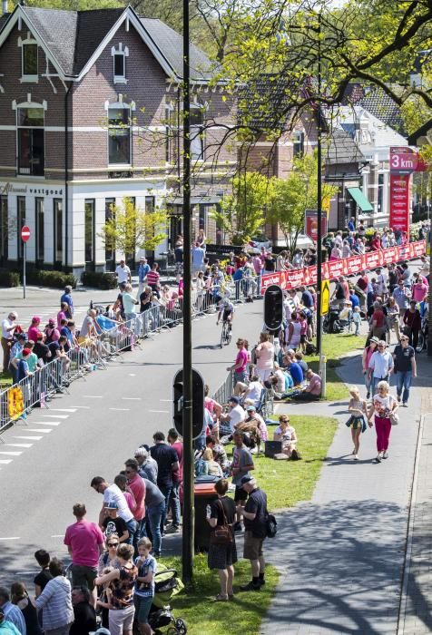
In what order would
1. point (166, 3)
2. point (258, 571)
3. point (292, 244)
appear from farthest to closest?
point (166, 3) → point (292, 244) → point (258, 571)

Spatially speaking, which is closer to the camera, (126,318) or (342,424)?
(342,424)

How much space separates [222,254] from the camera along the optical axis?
5219 cm

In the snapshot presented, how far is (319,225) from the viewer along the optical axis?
3128 cm

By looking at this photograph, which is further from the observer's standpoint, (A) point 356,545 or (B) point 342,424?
(B) point 342,424

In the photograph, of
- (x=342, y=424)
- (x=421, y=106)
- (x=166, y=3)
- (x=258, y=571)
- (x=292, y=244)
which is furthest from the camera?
(x=166, y=3)

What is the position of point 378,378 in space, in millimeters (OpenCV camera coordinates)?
(3399, 1278, 26719)

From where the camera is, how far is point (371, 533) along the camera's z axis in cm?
1845

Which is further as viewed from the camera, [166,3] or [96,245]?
[166,3]

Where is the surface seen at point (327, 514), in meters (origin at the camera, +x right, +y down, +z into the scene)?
(1.69, 2.99, 19.42)

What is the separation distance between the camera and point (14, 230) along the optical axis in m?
51.0

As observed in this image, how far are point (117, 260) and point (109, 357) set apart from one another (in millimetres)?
17258

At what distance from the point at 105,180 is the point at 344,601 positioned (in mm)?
36019

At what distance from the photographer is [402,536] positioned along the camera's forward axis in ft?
60.0

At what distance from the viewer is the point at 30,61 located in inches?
1975

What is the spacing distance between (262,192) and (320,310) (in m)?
21.0

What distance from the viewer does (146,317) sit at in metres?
36.4

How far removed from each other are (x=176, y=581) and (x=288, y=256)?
3550 cm

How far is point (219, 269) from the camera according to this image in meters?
43.2

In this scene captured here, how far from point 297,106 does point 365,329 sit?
20220mm

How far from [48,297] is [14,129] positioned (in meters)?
9.57

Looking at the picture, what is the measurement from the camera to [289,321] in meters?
34.3

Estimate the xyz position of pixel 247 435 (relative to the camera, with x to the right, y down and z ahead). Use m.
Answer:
(0.54, 2.03, 21.92)
